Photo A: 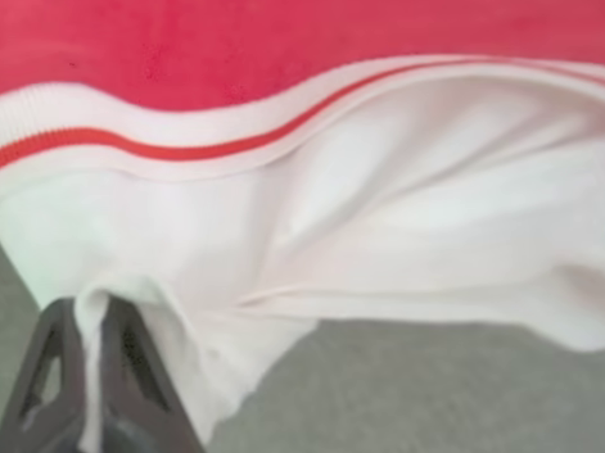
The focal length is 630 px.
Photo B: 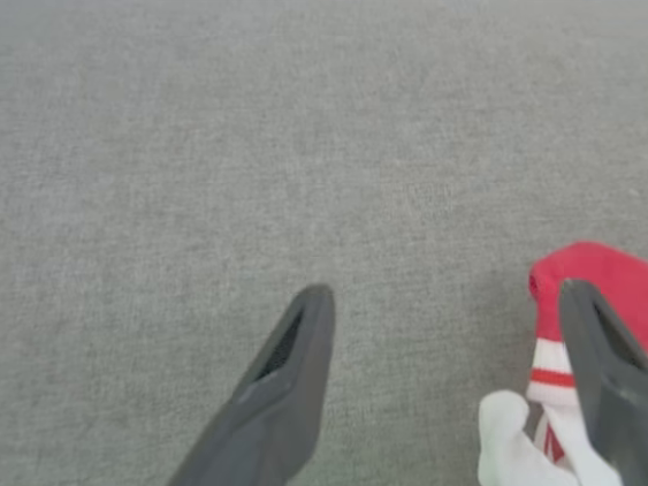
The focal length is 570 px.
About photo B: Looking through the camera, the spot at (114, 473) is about 18 cm away.
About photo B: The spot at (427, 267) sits 21 cm from the camera.
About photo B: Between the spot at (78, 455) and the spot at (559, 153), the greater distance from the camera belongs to the spot at (559, 153).
